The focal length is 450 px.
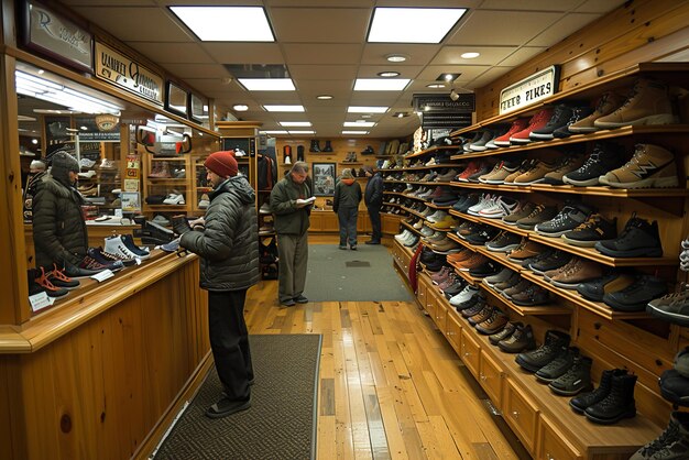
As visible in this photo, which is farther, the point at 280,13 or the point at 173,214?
the point at 173,214

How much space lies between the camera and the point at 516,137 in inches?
117

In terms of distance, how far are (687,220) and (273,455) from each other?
93.4 inches

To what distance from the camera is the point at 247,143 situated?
6297 millimetres

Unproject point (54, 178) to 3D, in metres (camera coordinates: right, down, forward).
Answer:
(-1.39, -0.25, 2.16)

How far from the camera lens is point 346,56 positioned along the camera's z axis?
400cm

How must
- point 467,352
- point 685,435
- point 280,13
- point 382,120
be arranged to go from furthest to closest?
point 382,120, point 467,352, point 280,13, point 685,435

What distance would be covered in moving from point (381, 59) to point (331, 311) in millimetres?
2817

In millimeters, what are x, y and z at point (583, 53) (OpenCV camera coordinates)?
(1646, -1214, 3100)

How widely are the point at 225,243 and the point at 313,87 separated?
10.8 ft

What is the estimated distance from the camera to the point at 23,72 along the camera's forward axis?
5.33 ft

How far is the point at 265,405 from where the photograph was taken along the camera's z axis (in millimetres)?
3104

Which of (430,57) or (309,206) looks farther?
(309,206)

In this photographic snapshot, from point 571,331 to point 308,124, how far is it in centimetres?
762

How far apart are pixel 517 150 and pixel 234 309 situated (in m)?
2.19

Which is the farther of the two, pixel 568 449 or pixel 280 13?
pixel 280 13

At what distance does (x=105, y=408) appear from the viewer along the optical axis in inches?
82.4

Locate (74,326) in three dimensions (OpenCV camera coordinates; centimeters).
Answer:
(-107, 38, 179)

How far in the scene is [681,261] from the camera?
1.71 m

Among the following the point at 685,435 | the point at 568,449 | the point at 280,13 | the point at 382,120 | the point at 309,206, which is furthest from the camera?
the point at 382,120

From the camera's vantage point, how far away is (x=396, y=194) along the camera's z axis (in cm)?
1091

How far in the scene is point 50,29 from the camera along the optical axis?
2.47m

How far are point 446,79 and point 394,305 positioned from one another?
8.91 ft
